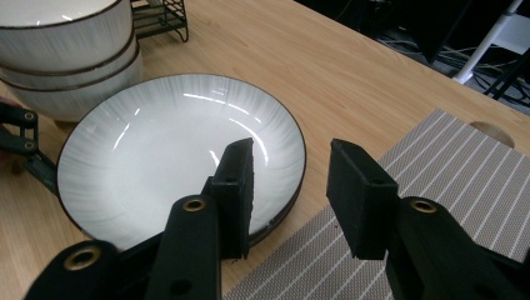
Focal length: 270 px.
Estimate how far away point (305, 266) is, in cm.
19.9
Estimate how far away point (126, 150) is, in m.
0.23
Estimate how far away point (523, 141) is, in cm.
31.7
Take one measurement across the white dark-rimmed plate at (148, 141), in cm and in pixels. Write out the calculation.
Real size: about 17.7 cm
Edges: (58, 169), (304, 150)
Size in pixels = sqrt((304 - 58)^2 + (169 - 150)^2) = 247 px
